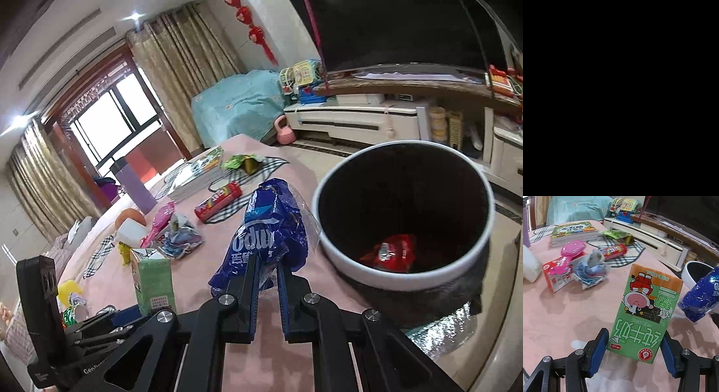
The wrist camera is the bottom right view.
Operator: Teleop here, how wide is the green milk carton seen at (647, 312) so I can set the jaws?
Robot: 43 mm.
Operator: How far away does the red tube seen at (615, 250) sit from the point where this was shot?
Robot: 258 mm.
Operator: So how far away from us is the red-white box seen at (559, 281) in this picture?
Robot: 175 mm.
